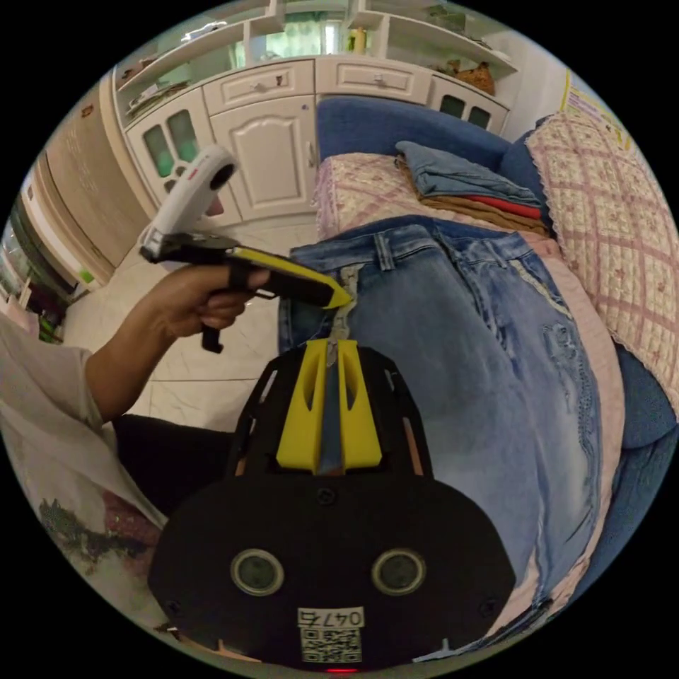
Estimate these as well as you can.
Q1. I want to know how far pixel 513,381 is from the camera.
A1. Roughly 198 millimeters from the viewpoint.

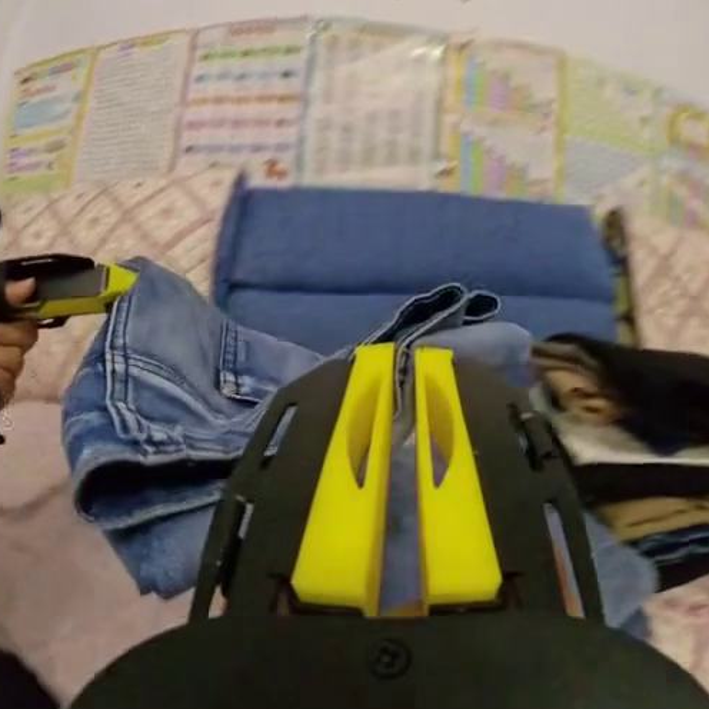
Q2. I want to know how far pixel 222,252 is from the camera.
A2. Roughly 1119 millimeters from the viewpoint.

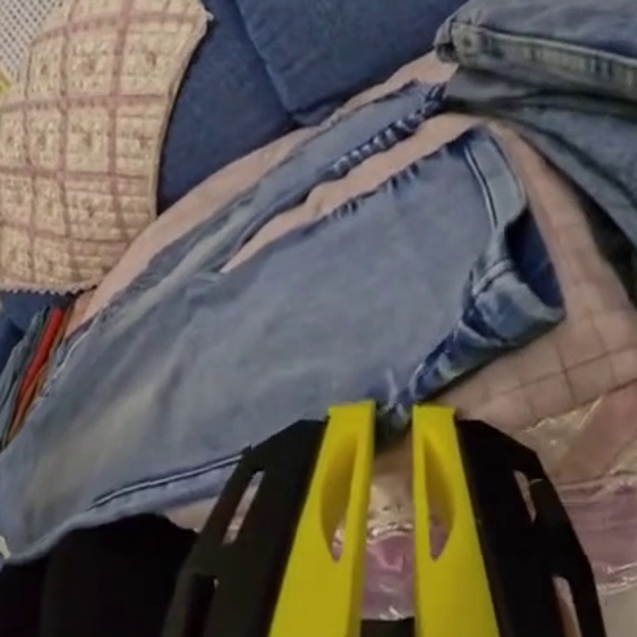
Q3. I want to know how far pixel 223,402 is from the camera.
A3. Roughly 332 millimeters from the viewpoint.

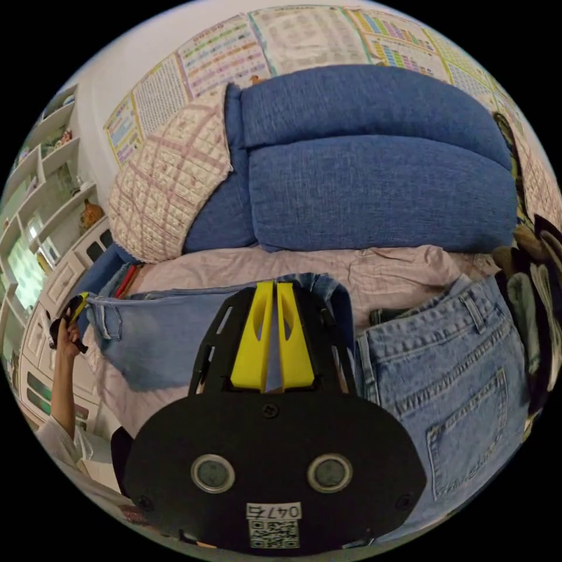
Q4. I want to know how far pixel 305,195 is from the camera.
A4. Roughly 411 millimeters from the viewpoint.

